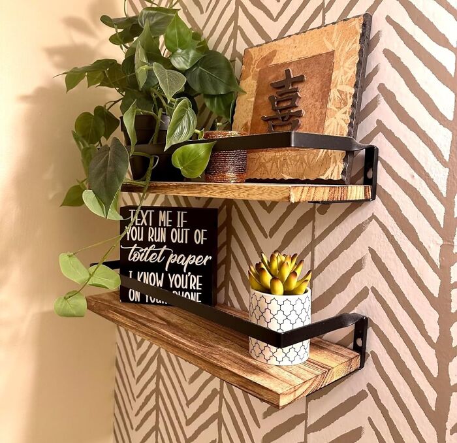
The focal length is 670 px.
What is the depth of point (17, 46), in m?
1.062
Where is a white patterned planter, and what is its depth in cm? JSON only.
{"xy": [281, 323], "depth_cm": 81.8}
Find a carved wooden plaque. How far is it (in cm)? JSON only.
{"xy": [303, 97], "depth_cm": 86.3}
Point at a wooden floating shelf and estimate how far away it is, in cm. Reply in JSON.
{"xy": [228, 350], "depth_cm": 87.2}
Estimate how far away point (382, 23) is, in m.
0.820
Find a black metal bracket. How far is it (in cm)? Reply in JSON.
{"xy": [253, 327], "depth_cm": 80.1}
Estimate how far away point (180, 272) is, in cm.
101.1
